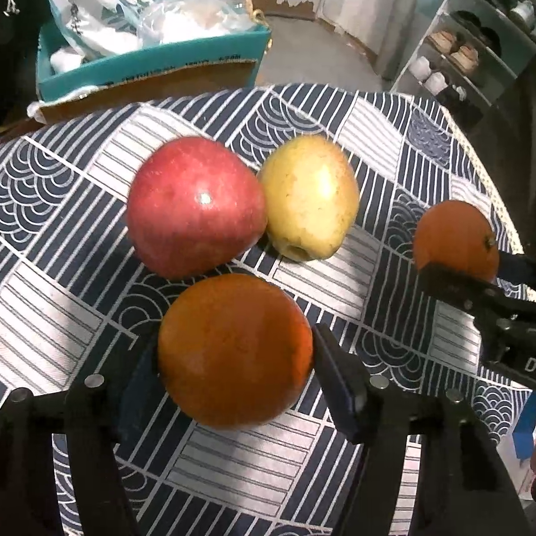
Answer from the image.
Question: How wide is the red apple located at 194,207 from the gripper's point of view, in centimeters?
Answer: Best guess: 6.6 cm.

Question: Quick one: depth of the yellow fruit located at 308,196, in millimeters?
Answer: Somewhere near 136 mm.

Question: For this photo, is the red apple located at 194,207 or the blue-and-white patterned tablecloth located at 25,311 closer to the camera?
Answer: The red apple is closer.

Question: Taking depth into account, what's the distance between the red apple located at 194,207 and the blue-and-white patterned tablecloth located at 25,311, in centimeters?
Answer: They're about 12.6 cm apart.

